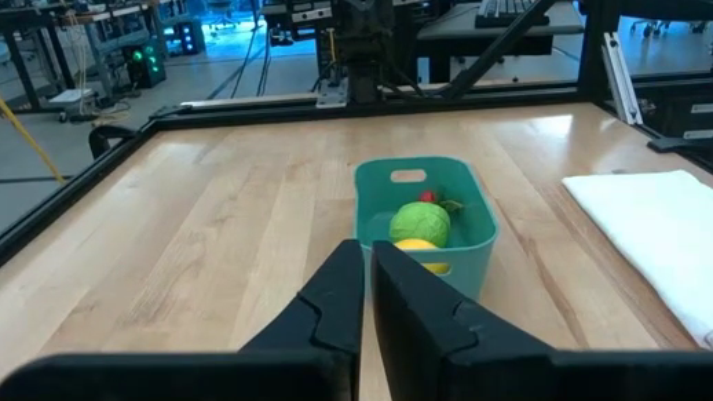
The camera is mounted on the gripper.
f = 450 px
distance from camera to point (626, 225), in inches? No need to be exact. Approximately 16 in
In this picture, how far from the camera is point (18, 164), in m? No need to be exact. Approximately 3.00 m
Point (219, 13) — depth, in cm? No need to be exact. Approximately 475 cm
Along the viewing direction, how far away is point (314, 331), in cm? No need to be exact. Approximately 6 cm
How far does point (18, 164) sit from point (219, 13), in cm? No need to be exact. Approximately 268 cm
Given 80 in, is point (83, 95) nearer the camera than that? No
